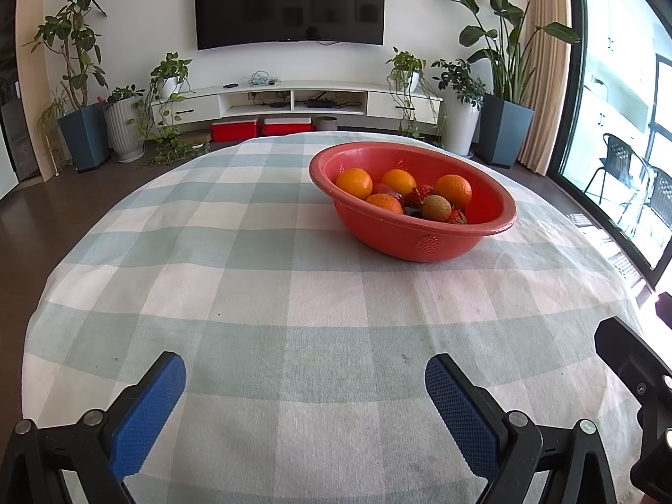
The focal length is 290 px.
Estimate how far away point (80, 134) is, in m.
1.593
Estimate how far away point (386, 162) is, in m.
0.316
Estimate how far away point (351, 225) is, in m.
0.231
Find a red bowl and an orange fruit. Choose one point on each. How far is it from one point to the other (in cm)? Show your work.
Red bowl: at (414, 239), depth ≈ 19.9 cm
Orange fruit: at (354, 181), depth ≈ 26.1 cm
Gap in the image plane ≈ 6.9 cm
Depth gap = 26.1 - 19.9 = 6.2 cm
Straight-line distance = √(gap in the image plane² + depth gap²) = √(6.9² + 6.2²) = 9.3 cm
